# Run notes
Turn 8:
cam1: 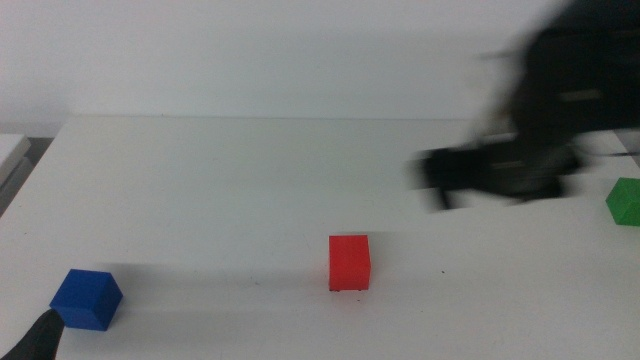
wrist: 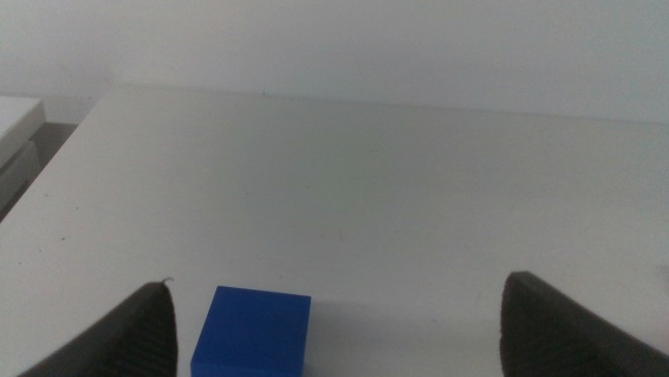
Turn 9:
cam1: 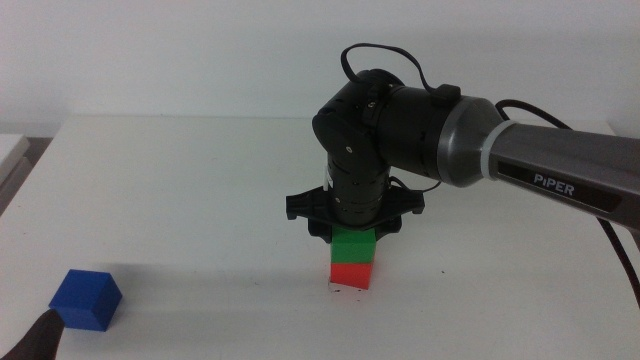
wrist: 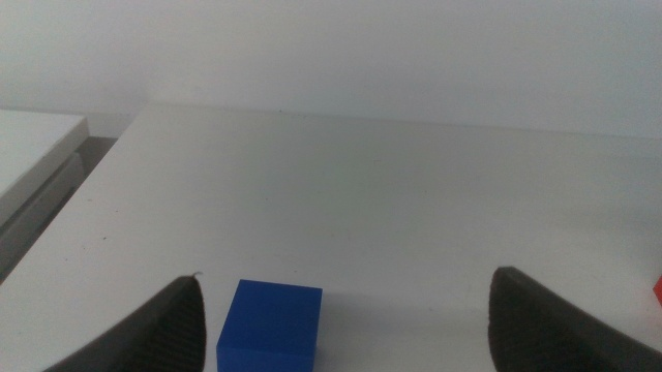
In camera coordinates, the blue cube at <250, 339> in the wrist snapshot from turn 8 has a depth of twenty-six centimetres.
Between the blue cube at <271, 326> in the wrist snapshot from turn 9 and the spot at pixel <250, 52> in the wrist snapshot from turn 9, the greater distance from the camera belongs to the spot at pixel <250, 52> in the wrist snapshot from turn 9.
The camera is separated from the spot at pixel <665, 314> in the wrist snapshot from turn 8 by thirty-seven centimetres.
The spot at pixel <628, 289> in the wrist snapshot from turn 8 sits thirty-nine centimetres from the camera.
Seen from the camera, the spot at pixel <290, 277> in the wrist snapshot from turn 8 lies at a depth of thirty-seven centimetres.
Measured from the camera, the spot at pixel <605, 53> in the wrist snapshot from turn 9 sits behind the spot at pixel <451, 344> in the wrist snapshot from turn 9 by twenty-five centimetres.
